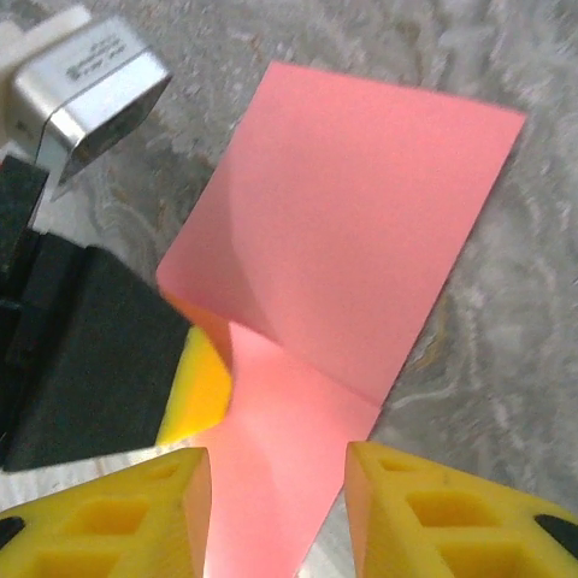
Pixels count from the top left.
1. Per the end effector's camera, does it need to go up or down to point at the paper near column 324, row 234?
Up
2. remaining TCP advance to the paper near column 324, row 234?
0.087 meters
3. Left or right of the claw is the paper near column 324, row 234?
Right
